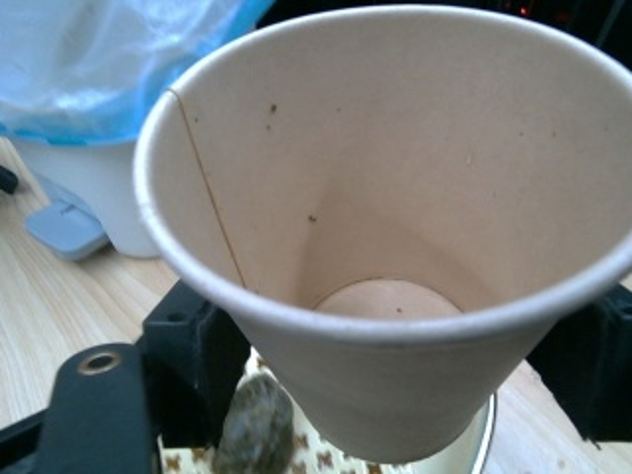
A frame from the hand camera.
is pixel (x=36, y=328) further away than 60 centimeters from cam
No
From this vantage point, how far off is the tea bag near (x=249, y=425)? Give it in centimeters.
About 17.2 centimeters
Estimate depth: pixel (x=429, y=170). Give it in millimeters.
About 98 millimeters
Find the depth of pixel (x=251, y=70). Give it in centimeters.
About 8.0 centimeters
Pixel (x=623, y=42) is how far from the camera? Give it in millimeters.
About 1645 millimeters
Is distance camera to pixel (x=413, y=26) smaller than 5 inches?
Yes
